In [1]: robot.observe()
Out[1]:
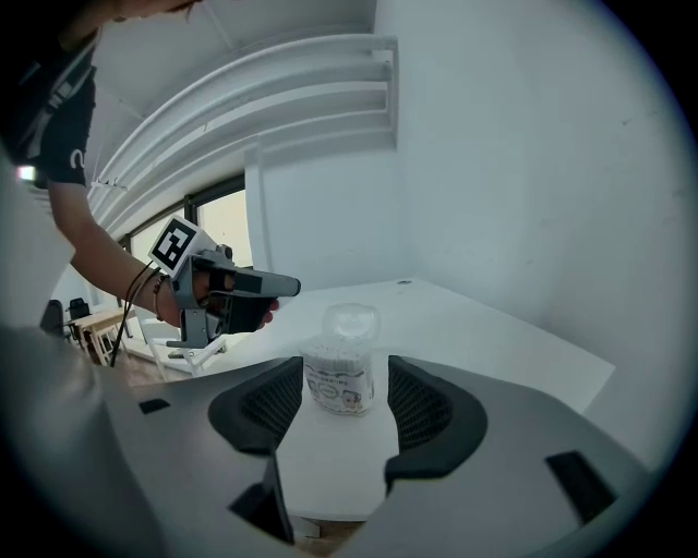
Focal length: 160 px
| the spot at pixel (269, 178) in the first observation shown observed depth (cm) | 97.2 |
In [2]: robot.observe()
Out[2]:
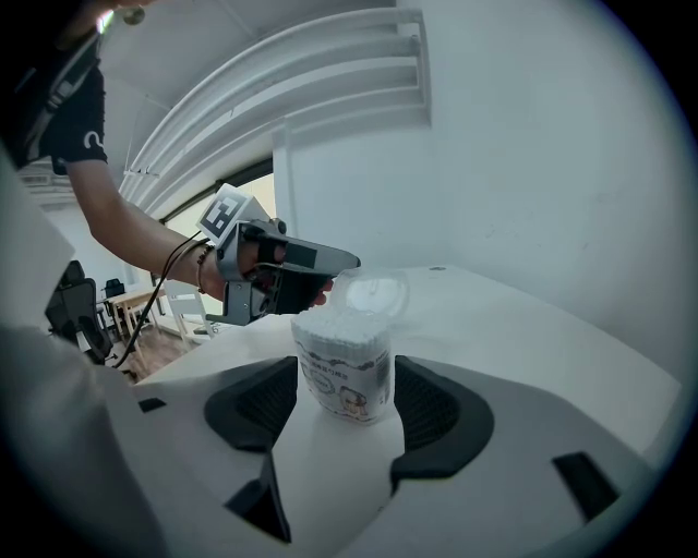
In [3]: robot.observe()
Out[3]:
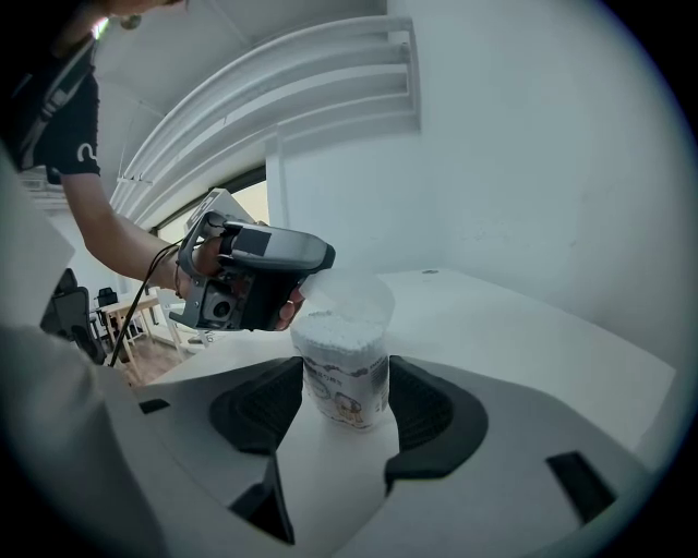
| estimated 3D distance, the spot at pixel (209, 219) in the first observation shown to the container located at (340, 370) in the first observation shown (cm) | 183.9 |
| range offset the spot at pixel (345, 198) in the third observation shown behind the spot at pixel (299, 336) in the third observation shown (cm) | 86.0 |
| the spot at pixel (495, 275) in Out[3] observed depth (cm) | 41.9 |
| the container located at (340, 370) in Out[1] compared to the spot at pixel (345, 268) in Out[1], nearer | container located at (340, 370) in Out[1] |
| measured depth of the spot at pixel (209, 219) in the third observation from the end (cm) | 126.4 |
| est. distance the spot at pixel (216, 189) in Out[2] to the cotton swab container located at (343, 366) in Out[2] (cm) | 211.6 |
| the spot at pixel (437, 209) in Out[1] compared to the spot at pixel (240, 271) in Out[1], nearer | spot at pixel (240, 271) in Out[1] |
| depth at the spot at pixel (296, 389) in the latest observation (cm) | 8.1 |
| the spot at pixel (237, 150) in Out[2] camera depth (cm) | 100.0 |
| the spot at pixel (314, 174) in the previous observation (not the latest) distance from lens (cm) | 95.1 |
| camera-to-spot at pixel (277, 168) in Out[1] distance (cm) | 96.2 |
